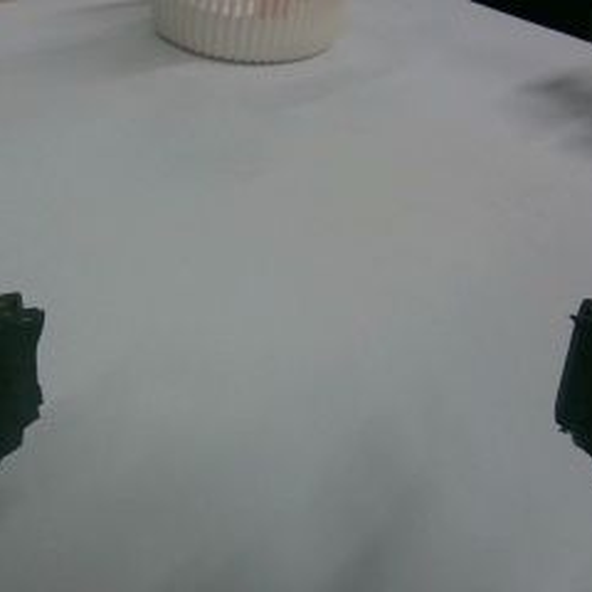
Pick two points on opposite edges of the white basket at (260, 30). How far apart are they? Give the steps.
Actual span ≈ 13.5 cm
Opposite edges: (159, 32), (339, 32)
Span in pixels = 339 - 159 = 180 px
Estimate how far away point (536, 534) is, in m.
0.153
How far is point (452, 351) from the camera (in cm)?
20.0
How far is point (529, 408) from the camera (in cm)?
18.6
